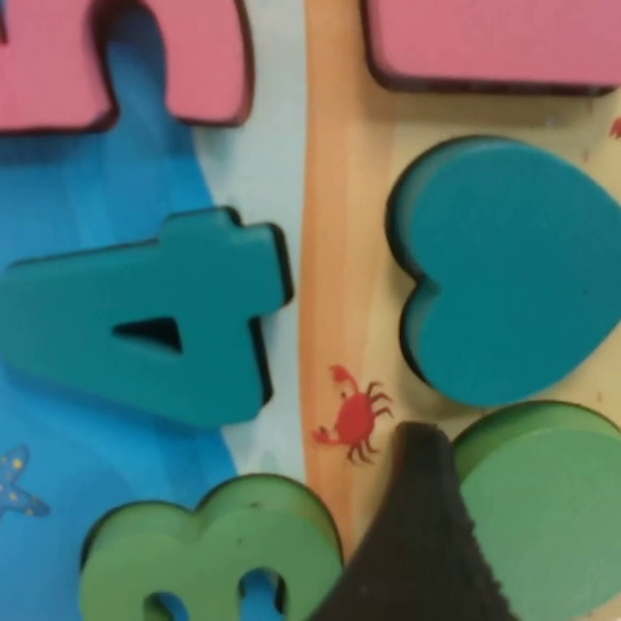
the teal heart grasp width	37 mm
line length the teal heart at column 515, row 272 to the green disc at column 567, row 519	41 mm
